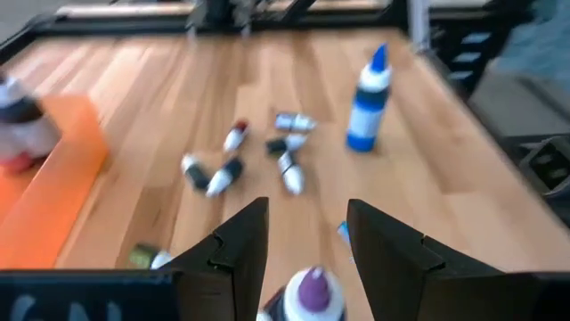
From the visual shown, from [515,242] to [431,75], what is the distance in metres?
0.305

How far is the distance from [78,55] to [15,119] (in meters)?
0.305

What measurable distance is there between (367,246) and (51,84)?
54.9cm

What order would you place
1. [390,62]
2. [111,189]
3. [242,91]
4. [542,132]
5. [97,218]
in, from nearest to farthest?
[97,218]
[111,189]
[242,91]
[390,62]
[542,132]

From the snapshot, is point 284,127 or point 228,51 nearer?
point 284,127

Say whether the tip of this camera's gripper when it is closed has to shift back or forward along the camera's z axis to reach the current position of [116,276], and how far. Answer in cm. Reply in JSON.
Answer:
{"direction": "back", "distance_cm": 7.6}

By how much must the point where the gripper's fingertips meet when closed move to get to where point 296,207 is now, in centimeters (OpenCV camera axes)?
(-0.1, 2.5, 17.6)

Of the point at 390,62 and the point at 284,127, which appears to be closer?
the point at 284,127

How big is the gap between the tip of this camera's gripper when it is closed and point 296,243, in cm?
15.8

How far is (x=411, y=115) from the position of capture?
15.45 inches

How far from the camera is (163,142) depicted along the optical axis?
0.352 meters

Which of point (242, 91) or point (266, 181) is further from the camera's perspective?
point (242, 91)

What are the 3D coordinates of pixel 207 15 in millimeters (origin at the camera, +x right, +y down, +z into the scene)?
(-158, -291, 567)

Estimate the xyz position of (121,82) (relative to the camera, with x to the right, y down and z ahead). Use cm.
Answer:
(-26.0, -12.6, 44.9)

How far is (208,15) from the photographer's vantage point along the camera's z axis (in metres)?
0.566

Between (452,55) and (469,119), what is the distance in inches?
14.19

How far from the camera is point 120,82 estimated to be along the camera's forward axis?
449mm

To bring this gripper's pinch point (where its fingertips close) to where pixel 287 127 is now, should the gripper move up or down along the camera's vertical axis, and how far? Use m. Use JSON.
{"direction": "up", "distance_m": 0.063}

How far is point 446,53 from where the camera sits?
25.89 inches

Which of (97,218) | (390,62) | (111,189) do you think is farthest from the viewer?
(390,62)

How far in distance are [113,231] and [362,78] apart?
0.279 meters

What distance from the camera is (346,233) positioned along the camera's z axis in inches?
10.07

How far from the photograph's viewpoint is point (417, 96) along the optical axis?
425 mm

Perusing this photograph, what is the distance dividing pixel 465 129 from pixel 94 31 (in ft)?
2.231

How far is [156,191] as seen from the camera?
29.9 centimetres

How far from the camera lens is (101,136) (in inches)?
12.80

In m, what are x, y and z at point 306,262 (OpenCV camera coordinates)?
(0.017, 0.085, 0.246)
